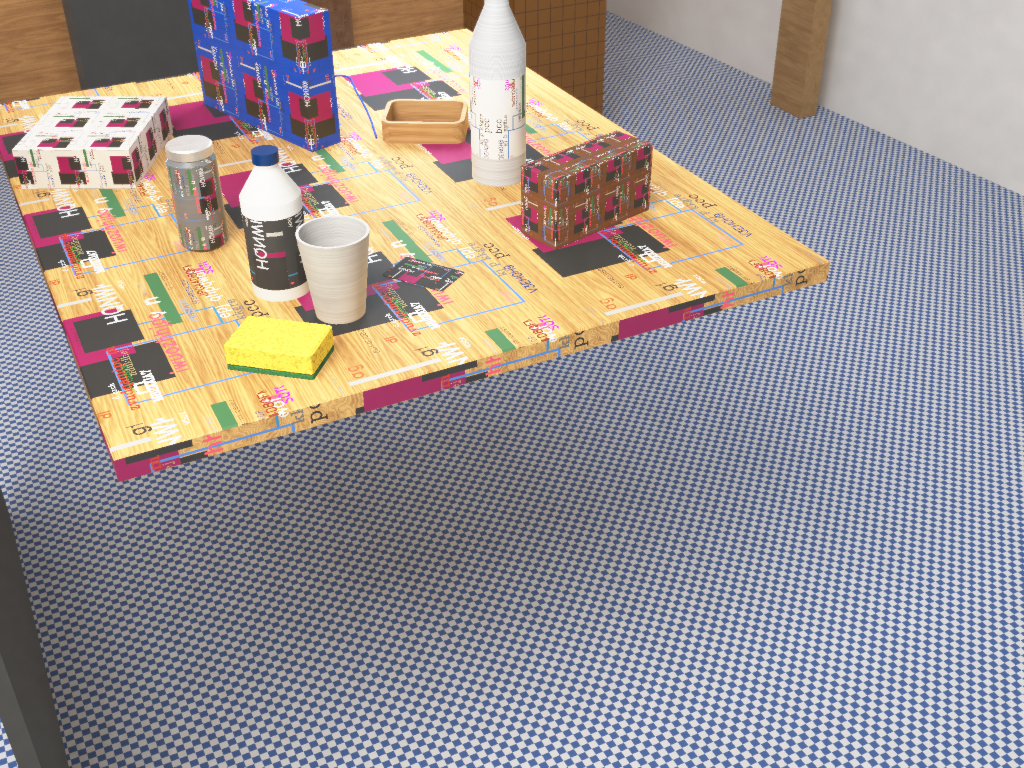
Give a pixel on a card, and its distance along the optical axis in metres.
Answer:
(423, 273), 1.419 metres

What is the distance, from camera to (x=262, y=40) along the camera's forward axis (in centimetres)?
170.4

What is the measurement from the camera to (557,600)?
2104mm

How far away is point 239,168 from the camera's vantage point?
5.529 ft

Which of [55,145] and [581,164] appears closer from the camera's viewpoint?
[581,164]

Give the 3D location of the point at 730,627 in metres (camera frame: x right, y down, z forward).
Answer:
(0.379, 0.423, 2.046)

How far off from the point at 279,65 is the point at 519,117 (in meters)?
0.377

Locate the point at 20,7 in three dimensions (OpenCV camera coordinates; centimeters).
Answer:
(-164.7, -126.2, 395.0)

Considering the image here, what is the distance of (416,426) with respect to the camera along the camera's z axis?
2.546 metres

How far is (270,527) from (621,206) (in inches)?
43.02

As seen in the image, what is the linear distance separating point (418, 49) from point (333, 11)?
2.538m

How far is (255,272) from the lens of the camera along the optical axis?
4.448ft

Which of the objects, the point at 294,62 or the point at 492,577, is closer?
the point at 294,62

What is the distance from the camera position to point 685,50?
15.123ft

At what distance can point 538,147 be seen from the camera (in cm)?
174.0

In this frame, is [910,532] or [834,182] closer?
[910,532]

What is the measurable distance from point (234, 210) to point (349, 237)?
0.311 metres

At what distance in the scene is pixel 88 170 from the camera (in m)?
1.615

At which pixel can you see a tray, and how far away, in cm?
[425,121], 182.1 cm
